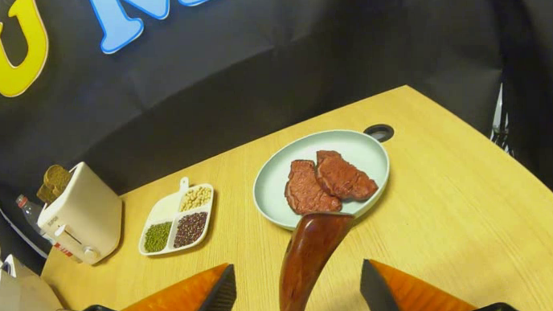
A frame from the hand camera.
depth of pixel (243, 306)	260mm
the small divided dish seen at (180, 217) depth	442mm
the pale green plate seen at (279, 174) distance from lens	430mm
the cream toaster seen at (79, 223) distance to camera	387mm
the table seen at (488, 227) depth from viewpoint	202mm
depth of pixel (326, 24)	477mm
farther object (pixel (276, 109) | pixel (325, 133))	pixel (276, 109)
